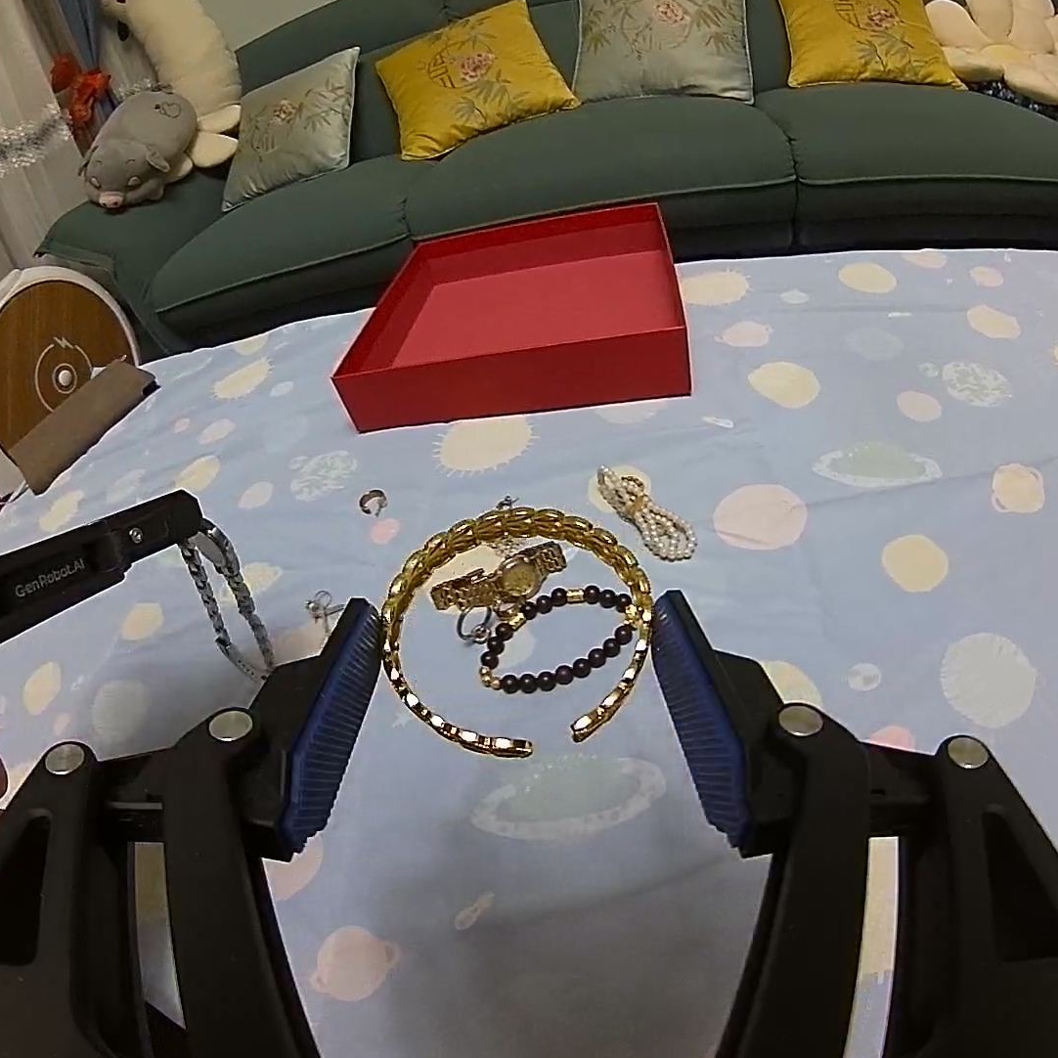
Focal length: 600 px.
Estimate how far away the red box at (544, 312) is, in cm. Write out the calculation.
Real span ≈ 25.9 cm
Edge pixels: (359, 334), (679, 297)
Span in the image = sqrt((679 - 359)^2 + (334 - 297)^2) = 322 px
Depth = focal length * real span / span in the image = 600 * 25.9 / 322 = 48.3 cm
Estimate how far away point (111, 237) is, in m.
1.18
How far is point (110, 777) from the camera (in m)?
0.06
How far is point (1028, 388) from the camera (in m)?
0.29
